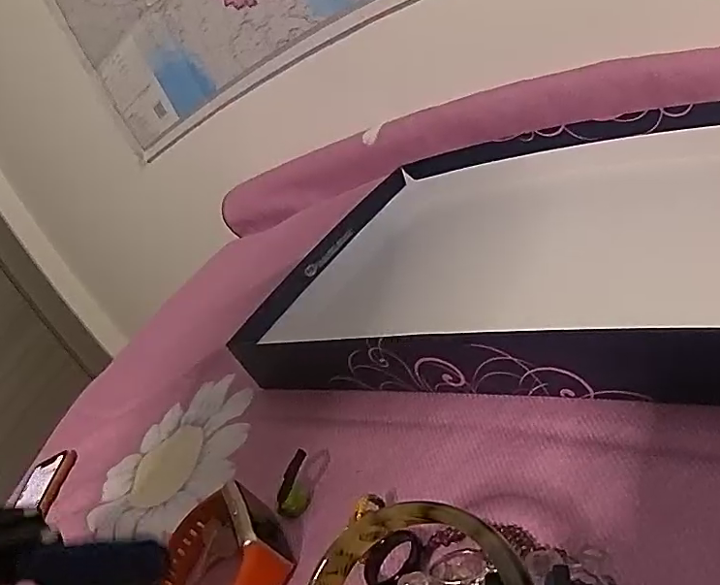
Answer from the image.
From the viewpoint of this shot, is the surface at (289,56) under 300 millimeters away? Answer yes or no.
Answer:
No
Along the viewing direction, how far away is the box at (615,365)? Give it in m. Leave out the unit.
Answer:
0.164
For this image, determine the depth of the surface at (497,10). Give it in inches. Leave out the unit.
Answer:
15.7
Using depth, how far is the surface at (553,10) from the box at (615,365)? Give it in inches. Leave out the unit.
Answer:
12.3
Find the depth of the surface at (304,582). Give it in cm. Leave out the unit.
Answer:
18.8
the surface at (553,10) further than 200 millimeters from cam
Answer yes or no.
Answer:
Yes
